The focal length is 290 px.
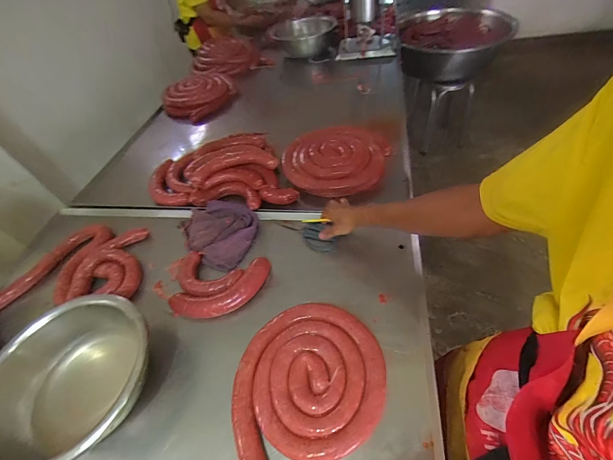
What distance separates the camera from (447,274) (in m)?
1.536

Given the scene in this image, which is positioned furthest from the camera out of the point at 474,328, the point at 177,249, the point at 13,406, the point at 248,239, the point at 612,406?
the point at 474,328

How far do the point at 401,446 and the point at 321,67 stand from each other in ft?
4.712

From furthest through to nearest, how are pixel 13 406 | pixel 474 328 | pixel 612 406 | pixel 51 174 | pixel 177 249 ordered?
pixel 51 174 > pixel 474 328 > pixel 177 249 > pixel 13 406 > pixel 612 406

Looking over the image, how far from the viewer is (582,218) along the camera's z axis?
0.876 feet

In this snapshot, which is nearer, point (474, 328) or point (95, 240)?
point (95, 240)

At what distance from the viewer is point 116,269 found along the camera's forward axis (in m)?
0.726

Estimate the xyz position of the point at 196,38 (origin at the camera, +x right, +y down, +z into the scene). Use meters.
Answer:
(-0.620, -1.080, 1.686)

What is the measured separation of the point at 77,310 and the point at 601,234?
79.2 centimetres

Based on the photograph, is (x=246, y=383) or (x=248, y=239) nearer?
(x=246, y=383)

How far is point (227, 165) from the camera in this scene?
35.01 inches

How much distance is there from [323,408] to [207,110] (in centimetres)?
121.1

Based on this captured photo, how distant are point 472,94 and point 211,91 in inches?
71.42

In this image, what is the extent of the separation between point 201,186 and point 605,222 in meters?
0.845

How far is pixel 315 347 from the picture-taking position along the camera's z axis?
21.91 inches

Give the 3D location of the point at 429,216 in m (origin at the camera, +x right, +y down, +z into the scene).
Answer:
(0.200, -0.022, 0.475)

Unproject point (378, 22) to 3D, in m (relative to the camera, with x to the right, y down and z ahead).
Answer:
(0.338, -0.970, 1.383)

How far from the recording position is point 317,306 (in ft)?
2.038

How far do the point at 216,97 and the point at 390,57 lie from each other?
81.1 centimetres

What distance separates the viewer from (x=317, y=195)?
33.62 inches

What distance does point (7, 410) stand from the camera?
470mm

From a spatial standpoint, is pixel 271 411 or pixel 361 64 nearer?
pixel 271 411

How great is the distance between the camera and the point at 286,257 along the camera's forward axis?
2.398ft
